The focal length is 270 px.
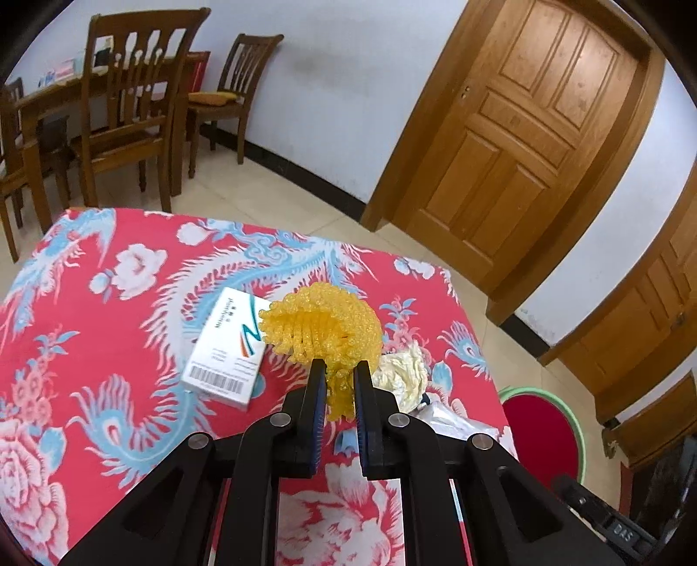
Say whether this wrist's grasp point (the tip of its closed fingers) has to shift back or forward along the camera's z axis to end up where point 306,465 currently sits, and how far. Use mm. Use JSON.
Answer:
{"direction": "back", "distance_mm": 69}

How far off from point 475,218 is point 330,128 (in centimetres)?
93.0

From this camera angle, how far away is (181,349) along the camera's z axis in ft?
0.588

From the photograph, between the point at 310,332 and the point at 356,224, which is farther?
the point at 356,224

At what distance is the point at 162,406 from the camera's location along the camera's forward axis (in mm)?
146

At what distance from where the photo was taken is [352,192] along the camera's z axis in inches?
55.57

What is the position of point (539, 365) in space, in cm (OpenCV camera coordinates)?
(115.3, 39.7, 123.3)

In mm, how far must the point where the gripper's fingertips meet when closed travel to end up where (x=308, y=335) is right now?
24

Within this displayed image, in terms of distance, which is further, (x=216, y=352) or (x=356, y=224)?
(x=356, y=224)

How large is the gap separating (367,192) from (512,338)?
115.1 centimetres

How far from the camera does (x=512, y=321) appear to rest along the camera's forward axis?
125.4 centimetres

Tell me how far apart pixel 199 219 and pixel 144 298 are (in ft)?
0.413

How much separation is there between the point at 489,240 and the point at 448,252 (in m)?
0.262

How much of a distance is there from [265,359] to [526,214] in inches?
57.84

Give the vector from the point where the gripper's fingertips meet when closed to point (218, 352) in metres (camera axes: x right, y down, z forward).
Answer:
(-0.086, 0.003, 0.040)

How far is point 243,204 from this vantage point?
1273 mm

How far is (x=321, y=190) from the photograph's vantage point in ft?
4.891

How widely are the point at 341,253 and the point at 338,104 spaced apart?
127.0 cm

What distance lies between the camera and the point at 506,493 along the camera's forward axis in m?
0.047

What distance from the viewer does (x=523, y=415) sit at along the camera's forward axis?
0.347m

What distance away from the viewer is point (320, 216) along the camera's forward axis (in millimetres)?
1406

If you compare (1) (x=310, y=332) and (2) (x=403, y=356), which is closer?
(1) (x=310, y=332)

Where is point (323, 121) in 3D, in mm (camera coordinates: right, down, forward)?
(-103, -969, 1248)

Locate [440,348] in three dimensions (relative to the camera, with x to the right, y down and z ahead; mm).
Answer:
(107, 55, 277)

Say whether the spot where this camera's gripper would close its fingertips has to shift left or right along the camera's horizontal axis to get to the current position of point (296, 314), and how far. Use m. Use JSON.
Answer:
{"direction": "left", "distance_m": 0.022}

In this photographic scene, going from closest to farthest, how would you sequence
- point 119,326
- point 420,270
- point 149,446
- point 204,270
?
point 149,446 → point 119,326 → point 204,270 → point 420,270

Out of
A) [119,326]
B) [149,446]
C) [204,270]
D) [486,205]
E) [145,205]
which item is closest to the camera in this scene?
[149,446]
